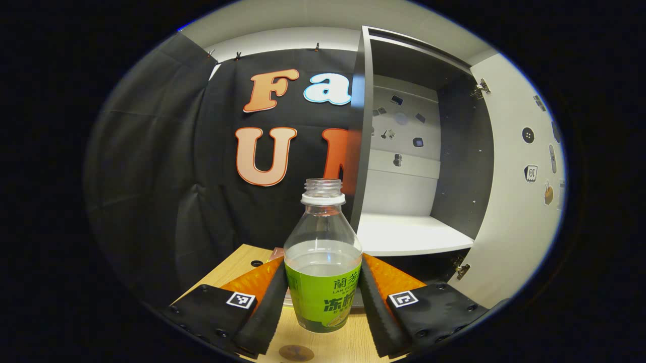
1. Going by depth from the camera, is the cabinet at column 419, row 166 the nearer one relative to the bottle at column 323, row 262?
no
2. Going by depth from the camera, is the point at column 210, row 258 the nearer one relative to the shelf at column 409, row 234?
no
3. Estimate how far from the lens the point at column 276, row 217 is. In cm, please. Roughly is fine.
About 76 centimeters from the camera.
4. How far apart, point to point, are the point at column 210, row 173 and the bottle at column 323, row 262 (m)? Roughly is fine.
Close to 0.91 meters.
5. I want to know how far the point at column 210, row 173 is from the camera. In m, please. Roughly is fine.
Around 0.75 meters.
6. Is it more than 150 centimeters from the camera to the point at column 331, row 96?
no
